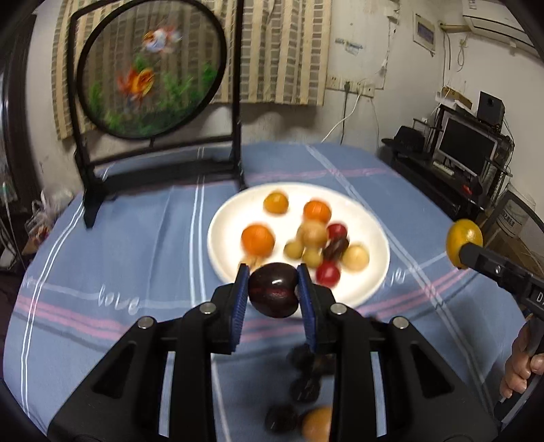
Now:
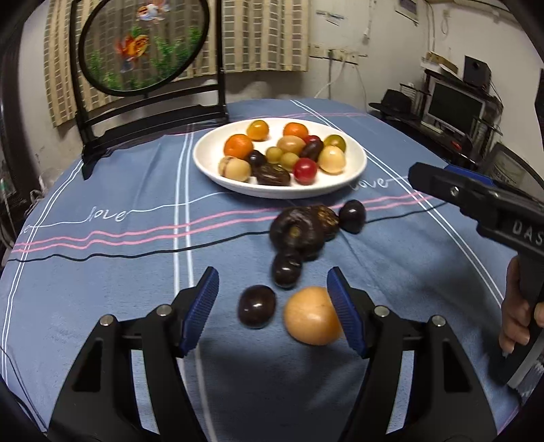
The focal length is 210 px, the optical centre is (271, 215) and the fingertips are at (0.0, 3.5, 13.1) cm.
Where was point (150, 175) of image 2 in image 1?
[160, 250]
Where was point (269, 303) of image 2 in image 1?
[292, 423]
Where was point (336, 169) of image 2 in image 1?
[359, 266]
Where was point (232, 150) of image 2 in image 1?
[251, 245]
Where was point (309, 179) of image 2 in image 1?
[331, 285]
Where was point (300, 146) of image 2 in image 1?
[323, 238]
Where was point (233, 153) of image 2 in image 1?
[251, 248]
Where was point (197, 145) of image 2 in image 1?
[211, 225]
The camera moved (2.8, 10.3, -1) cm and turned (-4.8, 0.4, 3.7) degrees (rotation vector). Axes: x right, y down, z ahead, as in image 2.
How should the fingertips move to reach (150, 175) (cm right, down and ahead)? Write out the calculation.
Match in image 1: (160, 250)
Lens distortion: too large to triangulate
Depth ≈ 28.3 cm
Right of the camera ≈ -18.9 cm
Down from the camera ≈ -6.2 cm
From the fingertips = (right, down, depth) - fingertips = (-18.9, -6.2, 28.3) - (0.0, 3.5, 13.1) = (-18.9, -9.7, 15.2) cm
Between the fingers? no
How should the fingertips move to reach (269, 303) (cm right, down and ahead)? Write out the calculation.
Match in image 1: (292, 423)
Lens distortion: too large to triangulate
Depth ≈ 13.1 cm
Right of the camera ≈ -0.2 cm
Down from the camera ≈ 5.8 cm
From the fingertips = (right, down, depth) - fingertips = (-0.2, 5.8, 13.1) - (0.0, 3.5, 13.1) = (-0.2, 2.3, 0.0) cm
Between the fingers? no
